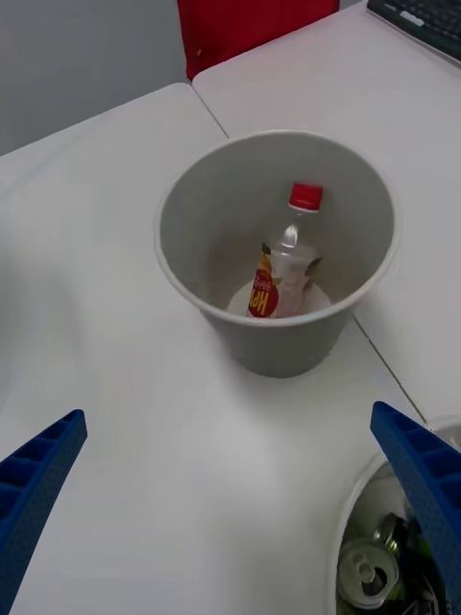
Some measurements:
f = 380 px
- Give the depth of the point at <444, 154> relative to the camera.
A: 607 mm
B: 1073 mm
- A
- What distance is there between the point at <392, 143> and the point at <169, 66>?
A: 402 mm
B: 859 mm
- B
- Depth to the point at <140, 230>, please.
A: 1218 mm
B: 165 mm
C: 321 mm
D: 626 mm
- D
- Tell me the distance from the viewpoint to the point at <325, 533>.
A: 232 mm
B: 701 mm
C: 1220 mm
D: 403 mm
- D
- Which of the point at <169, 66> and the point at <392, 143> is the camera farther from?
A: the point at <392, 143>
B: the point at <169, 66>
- B
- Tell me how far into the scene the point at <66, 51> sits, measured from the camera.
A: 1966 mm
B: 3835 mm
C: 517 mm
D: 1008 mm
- D
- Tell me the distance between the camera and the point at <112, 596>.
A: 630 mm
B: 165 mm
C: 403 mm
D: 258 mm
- C
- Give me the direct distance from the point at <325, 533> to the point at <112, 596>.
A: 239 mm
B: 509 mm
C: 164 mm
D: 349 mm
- A
